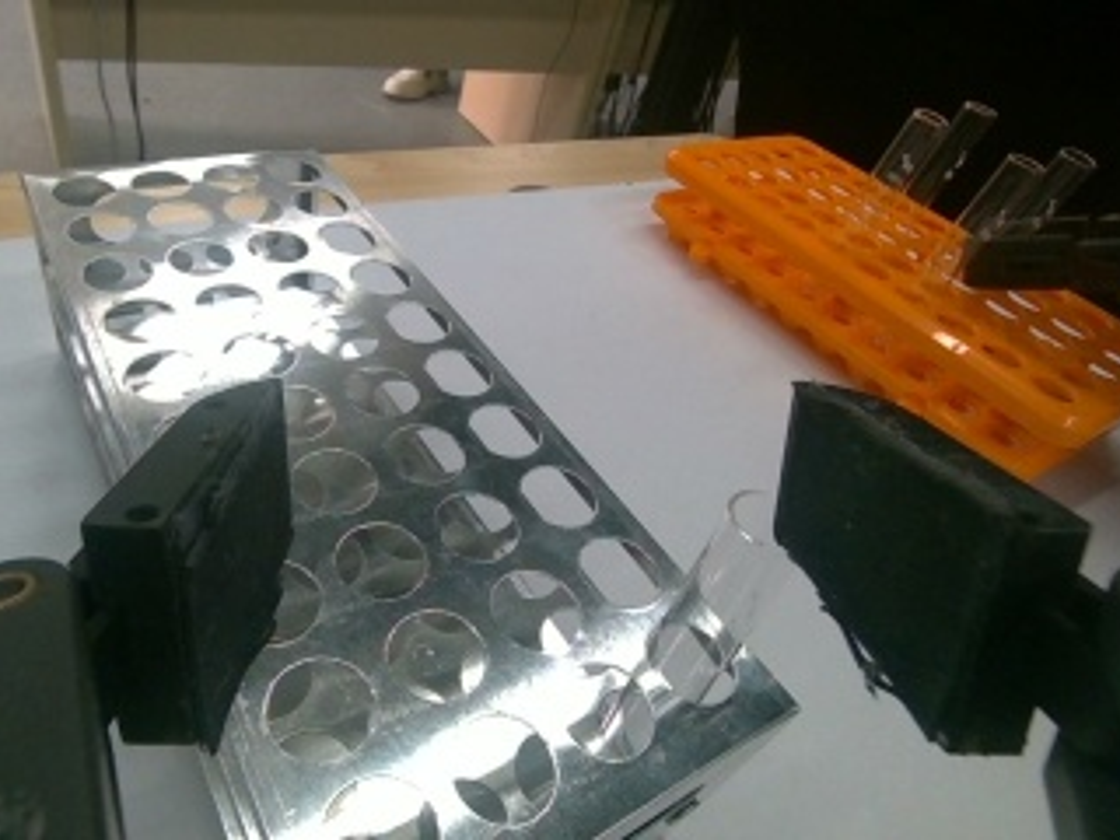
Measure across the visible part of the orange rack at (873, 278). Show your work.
Physical size ≈ 23.5 cm
Edge pixels: (671, 167), (1116, 426)
Size in pixels = √((1116 - 671)² + (426 - 167)²) = 515 px
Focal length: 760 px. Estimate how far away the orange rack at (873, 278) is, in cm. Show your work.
Depth = focal length × physical size / size in pixels = 760 × 23.5 / 515 = 34.7 cm
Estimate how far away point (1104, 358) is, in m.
0.336
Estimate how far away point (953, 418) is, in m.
0.331
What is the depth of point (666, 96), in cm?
146.6
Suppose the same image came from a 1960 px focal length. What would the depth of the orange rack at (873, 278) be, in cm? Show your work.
Depth = focal length × physical size / size in pixels = 1960 × 23.5 / 515 = 89.4 cm
